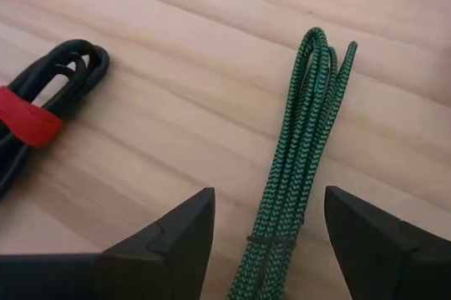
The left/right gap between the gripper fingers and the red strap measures 12.2 cm to the left.
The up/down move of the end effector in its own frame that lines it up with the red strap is 2.0 cm up.
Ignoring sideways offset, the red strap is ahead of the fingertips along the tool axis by 4.0 cm.
